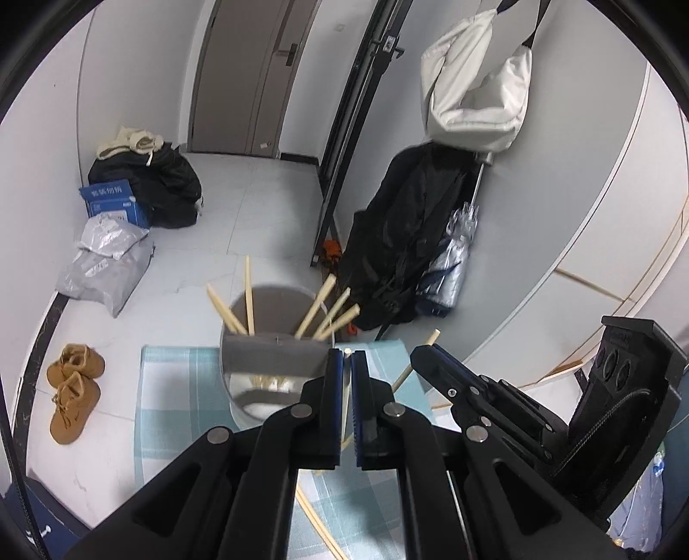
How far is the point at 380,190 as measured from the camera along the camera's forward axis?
60.8 cm

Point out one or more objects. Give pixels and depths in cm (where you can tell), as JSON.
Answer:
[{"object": "holder", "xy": [276, 358], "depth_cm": 25.5}, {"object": "pale chopstick", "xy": [346, 401]}]

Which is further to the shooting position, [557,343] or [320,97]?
[320,97]

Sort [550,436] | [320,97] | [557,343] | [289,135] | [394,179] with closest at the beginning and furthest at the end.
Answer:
1. [550,436]
2. [394,179]
3. [557,343]
4. [320,97]
5. [289,135]

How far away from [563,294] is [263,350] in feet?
1.699

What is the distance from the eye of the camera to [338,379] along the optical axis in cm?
9.3

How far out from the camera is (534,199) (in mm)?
324

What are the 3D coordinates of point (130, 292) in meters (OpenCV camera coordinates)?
(-0.822, -0.006, 0.778)

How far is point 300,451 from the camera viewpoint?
6.5cm

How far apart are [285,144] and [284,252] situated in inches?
55.87

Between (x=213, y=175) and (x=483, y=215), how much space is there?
1.829 metres

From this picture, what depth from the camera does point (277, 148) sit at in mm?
2068

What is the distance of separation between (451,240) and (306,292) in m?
0.311

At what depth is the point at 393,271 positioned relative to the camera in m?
0.512

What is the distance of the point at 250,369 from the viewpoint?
24.7 cm

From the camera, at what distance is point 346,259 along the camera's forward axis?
27.72 inches

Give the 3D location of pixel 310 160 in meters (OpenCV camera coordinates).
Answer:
(-0.307, -1.217, 2.194)

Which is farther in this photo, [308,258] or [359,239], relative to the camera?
[308,258]
